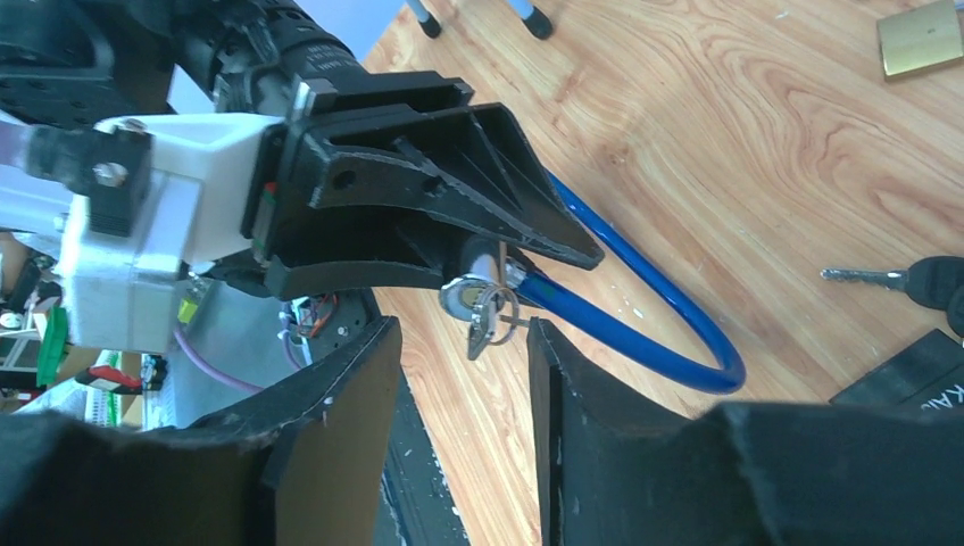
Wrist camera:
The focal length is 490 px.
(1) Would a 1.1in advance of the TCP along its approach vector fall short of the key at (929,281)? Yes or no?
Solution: yes
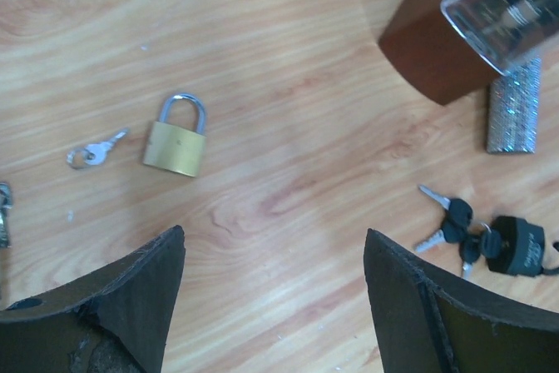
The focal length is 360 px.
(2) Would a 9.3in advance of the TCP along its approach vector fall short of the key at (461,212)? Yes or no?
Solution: no
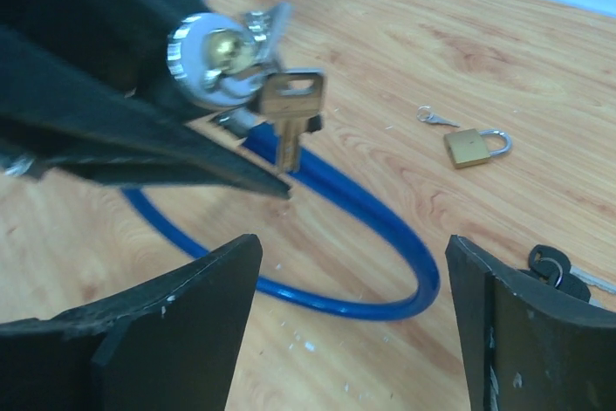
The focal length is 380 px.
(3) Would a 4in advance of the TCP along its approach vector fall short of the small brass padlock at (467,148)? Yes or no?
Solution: yes
